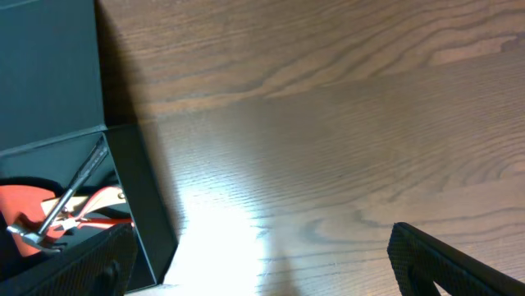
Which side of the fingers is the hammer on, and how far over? Should be 0.285 meters left.
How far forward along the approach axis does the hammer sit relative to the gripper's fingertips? 0.179 meters along the approach axis.
